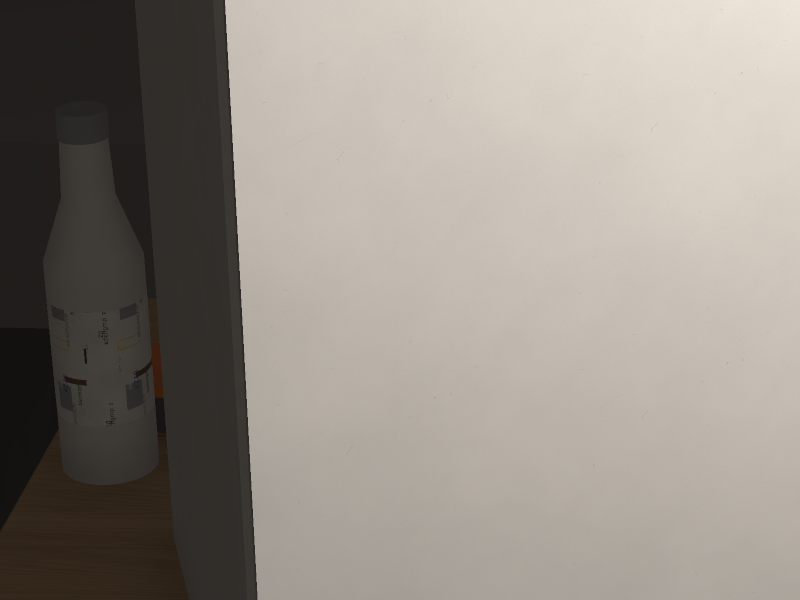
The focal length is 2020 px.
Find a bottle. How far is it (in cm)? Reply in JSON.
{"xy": [98, 313], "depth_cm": 119.2}
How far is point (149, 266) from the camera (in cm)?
397.2
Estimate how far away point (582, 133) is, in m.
0.774
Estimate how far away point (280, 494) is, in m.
0.805
